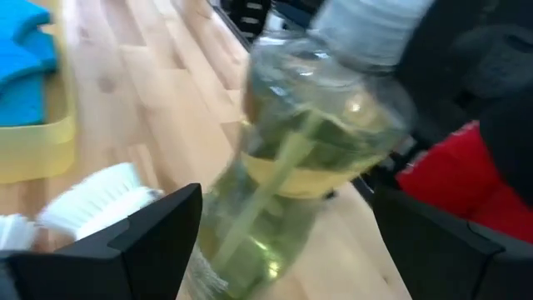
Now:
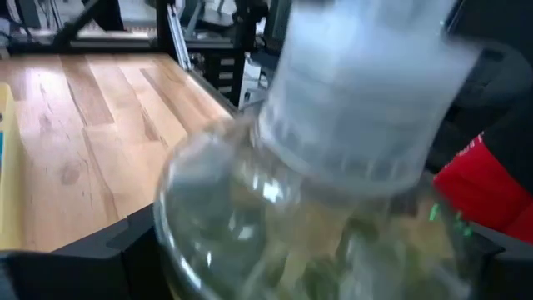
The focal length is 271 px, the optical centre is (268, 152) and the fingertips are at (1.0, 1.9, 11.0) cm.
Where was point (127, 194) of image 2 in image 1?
[156, 109]
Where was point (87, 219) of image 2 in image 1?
[124, 122]
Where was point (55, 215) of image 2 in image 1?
[98, 114]
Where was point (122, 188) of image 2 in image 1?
[153, 104]
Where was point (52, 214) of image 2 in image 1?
[96, 113]
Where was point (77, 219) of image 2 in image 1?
[116, 121]
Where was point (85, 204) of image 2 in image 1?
[122, 110]
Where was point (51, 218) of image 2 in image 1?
[95, 116]
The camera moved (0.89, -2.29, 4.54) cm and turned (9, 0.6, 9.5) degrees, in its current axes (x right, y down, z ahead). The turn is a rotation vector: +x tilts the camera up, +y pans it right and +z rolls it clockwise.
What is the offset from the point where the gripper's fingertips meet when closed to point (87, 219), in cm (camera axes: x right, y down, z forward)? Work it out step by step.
In image 1: (124, 122)
Lens distortion: small
Corrected for the turn = (124, 122) rotated by (-9, -0.6, -9.5) degrees = (121, 189)
Parallax in x = 121 - 87 = 34 px
Pixels from centre = 121 - 268 = -147 px
Depth = (focal length · move right - pixels from centre · move ahead) / parallax = (271 · 0.89 - (-147) · 4.54) / 34 = (241.19 - (-667.38)) / 34 = 908.57 / 34 = 26.7 cm
Right of the camera ≈ -18.1 cm
Down from the camera ≈ 6.7 cm
Offset = (right, down, depth) - fingertips = (-18.1, 6.7, 26.7) - (1.0, 1.9, 11.0) = (-19.1, 4.8, 15.7) cm
Would the fingertips close on that exact spot? no
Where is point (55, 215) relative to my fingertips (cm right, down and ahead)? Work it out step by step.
In image 1: (98, 114)
Lens distortion: small
Corrected for the turn = (98, 114) rotated by (-9, -0.6, -9.5) degrees = (94, 185)
Parallax in x = 94 - 55 = 39 px
Pixels from centre = 94 - 268 = -174 px
Depth = (focal length · move right - pixels from centre · move ahead) / parallax = (271 · 0.89 - (-174) · 4.54) / 39 = (241.19 - (-789.96)) / 39 = 1031.15 / 39 = 26.4 cm
Right of the camera ≈ -21.1 cm
Down from the camera ≈ 6.3 cm
Offset = (right, down, depth) - fingertips = (-21.1, 6.3, 26.4) - (1.0, 1.9, 11.0) = (-22.1, 4.4, 15.4) cm
Would the fingertips close on that exact spot? no
